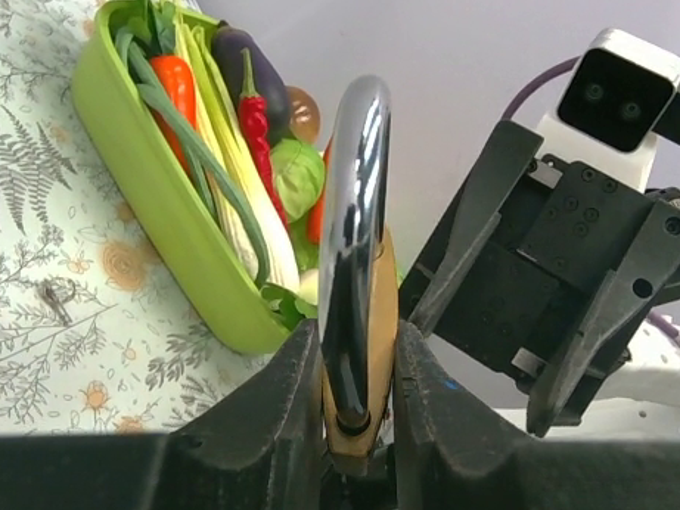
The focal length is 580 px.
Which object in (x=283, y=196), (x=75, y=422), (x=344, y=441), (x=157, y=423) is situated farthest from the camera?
(x=283, y=196)

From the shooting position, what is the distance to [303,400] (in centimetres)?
9.5

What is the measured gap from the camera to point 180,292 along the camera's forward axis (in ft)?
1.707

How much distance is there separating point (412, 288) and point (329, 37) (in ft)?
2.089

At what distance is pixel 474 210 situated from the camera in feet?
0.777

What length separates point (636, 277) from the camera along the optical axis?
0.219 m

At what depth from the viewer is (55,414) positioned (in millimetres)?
370

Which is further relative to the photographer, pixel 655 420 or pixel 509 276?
pixel 655 420

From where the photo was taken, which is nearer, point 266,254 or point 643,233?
point 643,233

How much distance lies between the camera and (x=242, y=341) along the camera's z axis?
51.3 centimetres

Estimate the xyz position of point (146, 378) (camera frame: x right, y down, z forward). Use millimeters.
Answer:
(-147, 94, 444)

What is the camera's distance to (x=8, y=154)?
17.05 inches

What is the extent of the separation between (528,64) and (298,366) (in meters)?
0.708

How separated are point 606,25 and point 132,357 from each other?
0.642 metres

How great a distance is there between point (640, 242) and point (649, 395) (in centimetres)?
25.7

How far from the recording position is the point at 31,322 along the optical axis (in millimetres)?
386

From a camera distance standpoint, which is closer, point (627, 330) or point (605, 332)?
point (605, 332)

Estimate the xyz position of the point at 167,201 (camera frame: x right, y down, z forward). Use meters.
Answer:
(-0.140, -0.044, 0.478)

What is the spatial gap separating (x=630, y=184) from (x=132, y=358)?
0.360m

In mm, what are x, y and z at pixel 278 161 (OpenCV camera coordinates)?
(-65, -99, 620)

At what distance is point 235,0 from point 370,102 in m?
0.824

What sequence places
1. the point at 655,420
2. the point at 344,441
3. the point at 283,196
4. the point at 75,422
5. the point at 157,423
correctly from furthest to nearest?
the point at 283,196
the point at 655,420
the point at 157,423
the point at 75,422
the point at 344,441

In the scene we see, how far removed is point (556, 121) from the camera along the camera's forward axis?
0.273 meters
